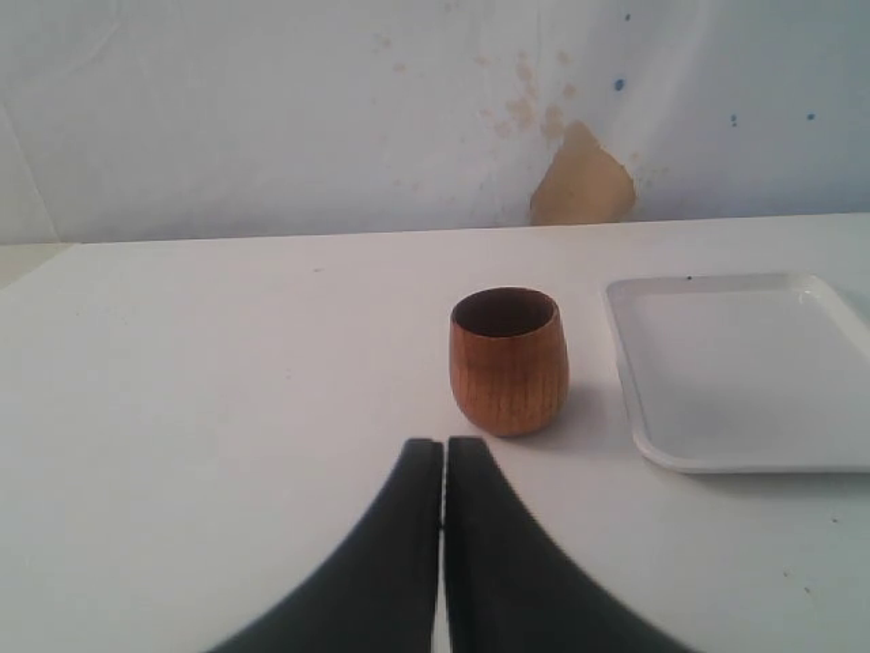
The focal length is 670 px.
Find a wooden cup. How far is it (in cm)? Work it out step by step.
Location: (509, 361)
Edges: (450, 362), (567, 362)
Span in pixels = 567 - 450 = 117 px
Real span ~ 7.2 cm
Distance = focal length * real span / span in pixels = 670 * 7.2 / 117 = 41.2 cm
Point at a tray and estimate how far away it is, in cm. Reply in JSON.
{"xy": [741, 369], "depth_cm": 45.6}
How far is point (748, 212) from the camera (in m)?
0.740
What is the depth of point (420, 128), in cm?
75.0
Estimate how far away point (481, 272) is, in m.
0.651
